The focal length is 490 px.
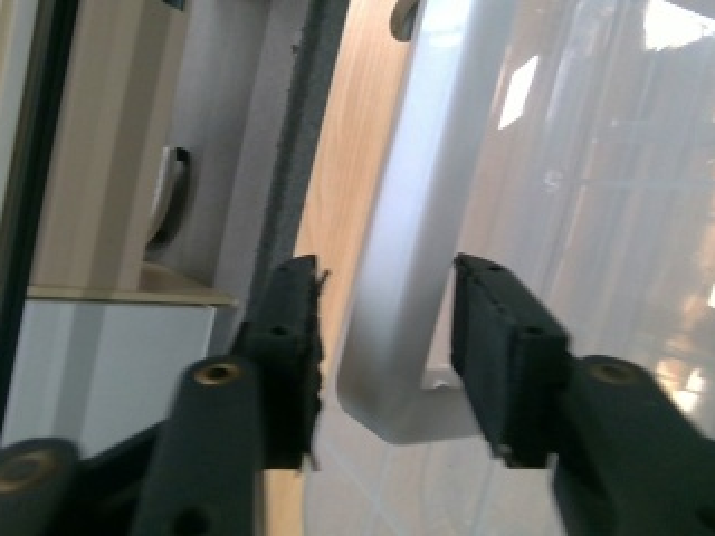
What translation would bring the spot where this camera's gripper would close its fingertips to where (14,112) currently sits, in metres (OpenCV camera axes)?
(-0.759, -0.349, 0.911)

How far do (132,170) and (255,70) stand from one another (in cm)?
58.2

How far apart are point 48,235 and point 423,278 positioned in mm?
1311

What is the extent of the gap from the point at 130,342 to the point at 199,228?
21.52 inches

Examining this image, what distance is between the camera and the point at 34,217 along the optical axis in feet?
2.757

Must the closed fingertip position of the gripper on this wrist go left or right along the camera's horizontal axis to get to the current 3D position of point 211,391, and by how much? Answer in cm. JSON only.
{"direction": "left", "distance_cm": 2.5}

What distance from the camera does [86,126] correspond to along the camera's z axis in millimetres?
1164

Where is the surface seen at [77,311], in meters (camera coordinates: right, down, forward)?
(-0.722, 0.112, 1.211)

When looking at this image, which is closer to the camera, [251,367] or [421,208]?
[251,367]

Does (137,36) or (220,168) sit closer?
(137,36)

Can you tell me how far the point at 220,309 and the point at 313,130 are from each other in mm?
623

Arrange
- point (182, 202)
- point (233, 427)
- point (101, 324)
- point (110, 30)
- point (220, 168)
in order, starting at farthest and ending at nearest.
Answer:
1. point (182, 202)
2. point (220, 168)
3. point (101, 324)
4. point (110, 30)
5. point (233, 427)

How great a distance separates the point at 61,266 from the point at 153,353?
35.7 centimetres

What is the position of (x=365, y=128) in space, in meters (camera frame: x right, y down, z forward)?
(0.007, -0.128, 0.444)

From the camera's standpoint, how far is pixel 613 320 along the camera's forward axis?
29.2 cm

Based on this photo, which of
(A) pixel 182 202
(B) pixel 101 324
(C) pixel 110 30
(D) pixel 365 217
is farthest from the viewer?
(A) pixel 182 202

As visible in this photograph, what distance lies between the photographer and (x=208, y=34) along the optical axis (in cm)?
182.4

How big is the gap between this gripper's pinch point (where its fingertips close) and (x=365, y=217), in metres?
0.324

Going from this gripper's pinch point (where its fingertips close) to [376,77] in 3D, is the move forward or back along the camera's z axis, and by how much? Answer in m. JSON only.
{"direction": "forward", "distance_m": 0.329}

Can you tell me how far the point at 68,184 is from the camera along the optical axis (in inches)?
45.65

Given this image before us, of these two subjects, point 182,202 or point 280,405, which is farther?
point 182,202

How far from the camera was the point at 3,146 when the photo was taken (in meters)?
1.022

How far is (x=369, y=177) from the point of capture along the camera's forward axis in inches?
17.14

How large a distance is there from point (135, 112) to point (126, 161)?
0.427 ft

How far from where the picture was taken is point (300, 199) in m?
1.395

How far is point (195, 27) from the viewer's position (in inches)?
74.76

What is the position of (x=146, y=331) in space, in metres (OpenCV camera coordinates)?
(-0.604, 0.182, 1.357)
